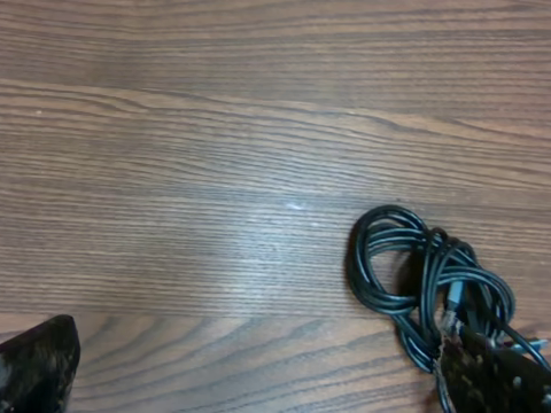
Checking: how far is the point at 90,40 from my camera right now? Answer in cm. Digits only. 27.6
Compute the depth of the point at 511,250 in camera coordinates. Answer in cm. Digits only. 30.3
How far does the camera sit from the point at 68,85? Answer in cm. Digits only. 26.8
Checking: how far is the point at 75,99 from my camera right now? Answer in cm. Digits only. 26.7
Say the depth of the point at 183,166. Answer in cm. Digits only. 27.1
What distance is the point at 340,280 from the camera at? Answer in cm. Digits only. 27.6
Report the depth value at the point at 487,218. Answer in cm. Digits only. 30.4
